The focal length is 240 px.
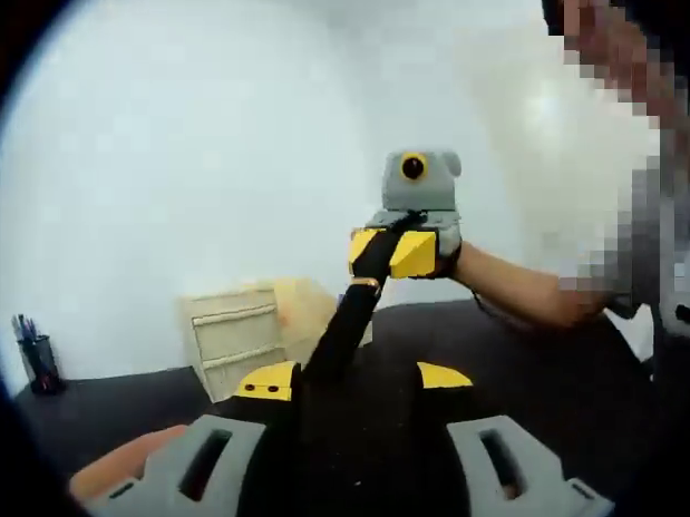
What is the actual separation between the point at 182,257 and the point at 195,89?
1.516 feet

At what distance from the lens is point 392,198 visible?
0.234 m

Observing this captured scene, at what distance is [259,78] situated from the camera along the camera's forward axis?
1.863ft

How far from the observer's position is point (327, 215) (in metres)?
0.720

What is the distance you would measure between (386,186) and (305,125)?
2.034 ft

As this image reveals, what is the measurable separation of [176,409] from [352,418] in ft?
0.769

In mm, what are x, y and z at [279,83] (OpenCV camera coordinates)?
(-231, -605, 626)

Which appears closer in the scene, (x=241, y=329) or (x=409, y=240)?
(x=409, y=240)

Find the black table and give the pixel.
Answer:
(569, 381)

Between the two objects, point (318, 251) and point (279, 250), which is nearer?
point (279, 250)

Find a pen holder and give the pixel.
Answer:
(33, 359)

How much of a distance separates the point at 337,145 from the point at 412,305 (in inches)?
25.41

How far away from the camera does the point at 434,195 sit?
0.212 m

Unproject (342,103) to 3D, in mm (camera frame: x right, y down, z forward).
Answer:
(-13, -666, 855)

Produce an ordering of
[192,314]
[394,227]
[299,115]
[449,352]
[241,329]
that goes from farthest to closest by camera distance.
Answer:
[299,115]
[449,352]
[241,329]
[192,314]
[394,227]

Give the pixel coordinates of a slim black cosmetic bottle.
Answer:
(343, 320)

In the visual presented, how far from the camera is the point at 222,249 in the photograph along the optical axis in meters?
0.479

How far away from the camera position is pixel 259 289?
0.322 m

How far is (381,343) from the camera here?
1.488 feet

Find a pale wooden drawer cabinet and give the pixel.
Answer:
(240, 337)

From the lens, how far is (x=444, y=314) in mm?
588
